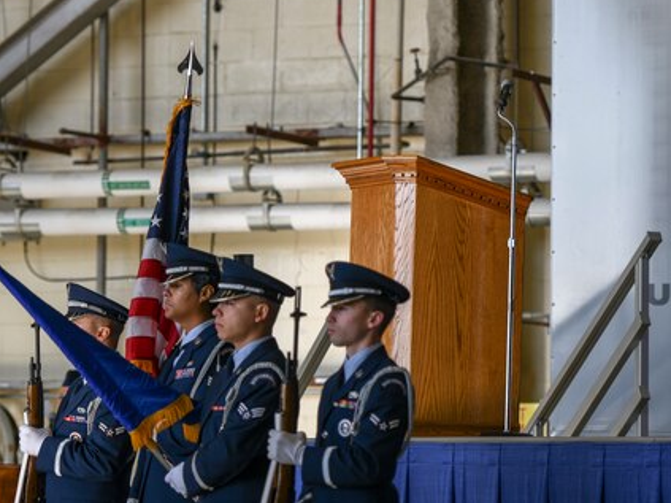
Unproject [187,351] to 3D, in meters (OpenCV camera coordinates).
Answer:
(-0.47, 0.32, 10.72)

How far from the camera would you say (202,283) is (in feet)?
35.6

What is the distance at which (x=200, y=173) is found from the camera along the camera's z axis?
20.1 meters

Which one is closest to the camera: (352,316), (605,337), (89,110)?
(352,316)

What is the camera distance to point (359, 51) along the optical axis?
20775 millimetres

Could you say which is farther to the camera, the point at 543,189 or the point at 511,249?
the point at 543,189

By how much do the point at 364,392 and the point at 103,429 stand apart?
2.26m

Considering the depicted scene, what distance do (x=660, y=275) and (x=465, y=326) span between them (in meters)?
1.14

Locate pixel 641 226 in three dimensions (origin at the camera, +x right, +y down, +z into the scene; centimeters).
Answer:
(122, -10, 1350)

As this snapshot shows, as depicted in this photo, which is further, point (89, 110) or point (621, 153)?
point (89, 110)

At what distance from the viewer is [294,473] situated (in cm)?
940

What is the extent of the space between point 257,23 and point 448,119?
101 inches

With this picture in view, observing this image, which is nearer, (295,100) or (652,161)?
(652,161)

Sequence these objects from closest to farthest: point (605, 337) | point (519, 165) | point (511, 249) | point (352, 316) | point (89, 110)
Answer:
point (352, 316) → point (511, 249) → point (605, 337) → point (519, 165) → point (89, 110)

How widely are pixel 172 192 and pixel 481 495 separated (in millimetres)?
2602

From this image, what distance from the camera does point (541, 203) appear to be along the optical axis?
1880 cm

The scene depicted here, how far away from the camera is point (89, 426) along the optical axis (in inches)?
451

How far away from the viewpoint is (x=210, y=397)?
10088 mm

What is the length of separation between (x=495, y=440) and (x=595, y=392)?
1.16m

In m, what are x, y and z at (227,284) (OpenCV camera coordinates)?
(-0.31, 0.10, 9.92)

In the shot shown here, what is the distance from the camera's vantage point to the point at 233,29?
21395mm

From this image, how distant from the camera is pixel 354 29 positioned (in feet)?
68.5

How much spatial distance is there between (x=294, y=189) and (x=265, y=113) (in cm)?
115
